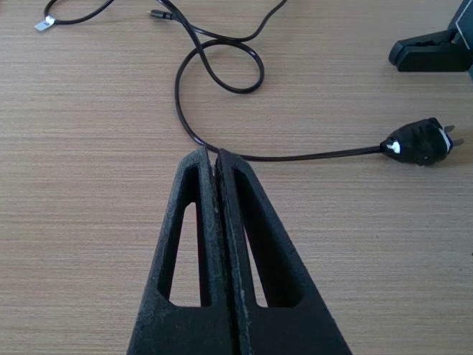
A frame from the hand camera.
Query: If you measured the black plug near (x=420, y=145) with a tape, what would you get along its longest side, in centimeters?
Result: It's 4.7 centimeters long.
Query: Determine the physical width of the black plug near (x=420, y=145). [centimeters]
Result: Probably around 3.2 centimeters.
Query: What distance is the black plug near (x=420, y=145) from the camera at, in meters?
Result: Somewhere near 0.333 meters.
